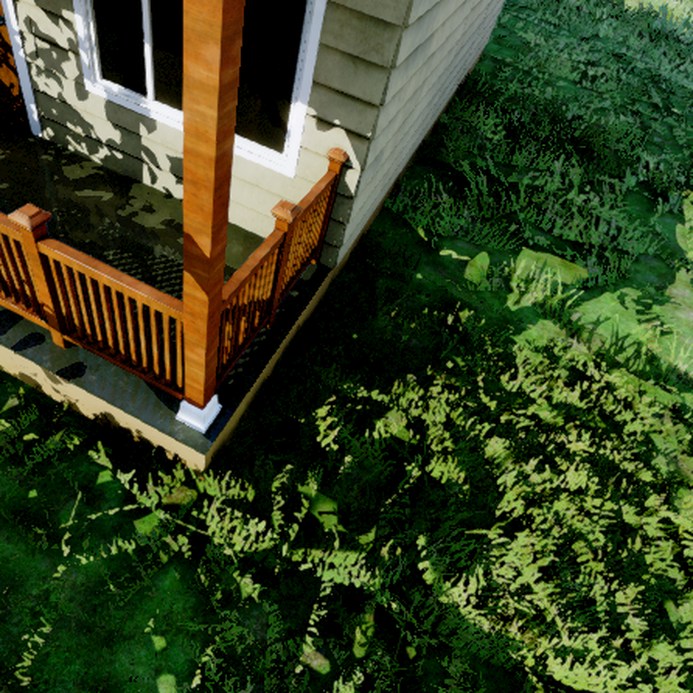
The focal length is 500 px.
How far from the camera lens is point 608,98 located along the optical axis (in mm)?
9875

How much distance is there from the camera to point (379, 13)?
2.76 metres

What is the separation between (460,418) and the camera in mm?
4039

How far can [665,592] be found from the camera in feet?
11.7

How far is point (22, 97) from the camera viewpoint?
432 cm

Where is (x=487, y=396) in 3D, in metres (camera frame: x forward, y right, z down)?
(4.34, 1.17, 0.40)

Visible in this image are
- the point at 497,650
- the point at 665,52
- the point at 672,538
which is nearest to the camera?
the point at 497,650

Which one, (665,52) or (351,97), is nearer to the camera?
(351,97)

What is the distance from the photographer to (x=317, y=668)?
2.90 meters

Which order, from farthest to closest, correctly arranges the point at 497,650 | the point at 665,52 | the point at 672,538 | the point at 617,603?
the point at 665,52
the point at 672,538
the point at 617,603
the point at 497,650

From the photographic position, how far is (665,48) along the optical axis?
12.9 m

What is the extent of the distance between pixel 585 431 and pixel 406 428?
1.52 meters

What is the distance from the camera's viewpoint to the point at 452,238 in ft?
18.6

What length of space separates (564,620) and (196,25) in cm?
372

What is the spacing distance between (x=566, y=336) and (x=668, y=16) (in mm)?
17310

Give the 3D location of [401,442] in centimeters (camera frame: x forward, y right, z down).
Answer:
(388, 40, 70)

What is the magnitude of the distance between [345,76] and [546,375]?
3039mm

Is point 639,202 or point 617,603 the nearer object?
point 617,603

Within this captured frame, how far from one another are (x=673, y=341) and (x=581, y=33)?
441 inches

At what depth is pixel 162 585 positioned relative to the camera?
2.94 m

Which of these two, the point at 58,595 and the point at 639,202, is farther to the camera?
the point at 639,202

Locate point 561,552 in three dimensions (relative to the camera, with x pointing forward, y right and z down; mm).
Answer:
(3619, 1440, 1363)

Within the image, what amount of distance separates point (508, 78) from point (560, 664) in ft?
31.8
